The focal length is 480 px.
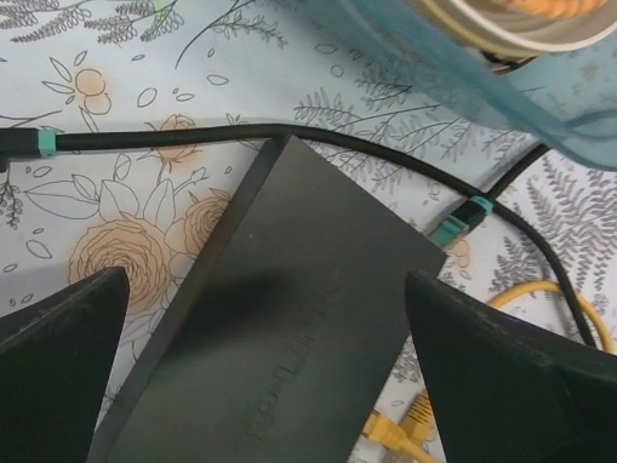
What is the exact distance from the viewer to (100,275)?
0.130 meters

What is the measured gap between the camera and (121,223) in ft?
0.592

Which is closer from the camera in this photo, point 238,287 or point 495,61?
point 238,287

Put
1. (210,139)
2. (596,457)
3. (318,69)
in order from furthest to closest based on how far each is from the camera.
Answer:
(318,69)
(210,139)
(596,457)

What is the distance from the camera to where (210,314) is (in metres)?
0.175

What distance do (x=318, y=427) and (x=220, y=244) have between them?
0.291 ft

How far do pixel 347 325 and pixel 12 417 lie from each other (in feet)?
0.469

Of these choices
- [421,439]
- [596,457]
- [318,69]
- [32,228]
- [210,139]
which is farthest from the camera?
[421,439]

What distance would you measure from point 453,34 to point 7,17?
16.7 centimetres

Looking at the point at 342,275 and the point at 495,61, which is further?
the point at 495,61

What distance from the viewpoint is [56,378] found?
98mm

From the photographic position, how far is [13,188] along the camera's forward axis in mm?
161

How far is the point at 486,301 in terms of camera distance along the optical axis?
11.08 inches

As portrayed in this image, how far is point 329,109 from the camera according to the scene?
0.222 meters

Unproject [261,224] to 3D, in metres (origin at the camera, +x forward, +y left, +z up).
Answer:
(0.182, 0.018, 0.003)

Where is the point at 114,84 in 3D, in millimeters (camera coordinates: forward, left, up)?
(175, 74, 56)

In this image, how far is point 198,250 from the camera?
196 mm

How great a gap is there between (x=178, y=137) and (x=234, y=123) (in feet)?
0.091

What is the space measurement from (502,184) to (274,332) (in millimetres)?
160

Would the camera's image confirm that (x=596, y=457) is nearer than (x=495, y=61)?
Yes

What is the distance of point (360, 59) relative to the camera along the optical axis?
22.9 cm

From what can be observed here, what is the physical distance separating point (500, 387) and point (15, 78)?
17.6 cm

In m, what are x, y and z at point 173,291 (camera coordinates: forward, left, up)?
(0.192, 0.055, -0.025)
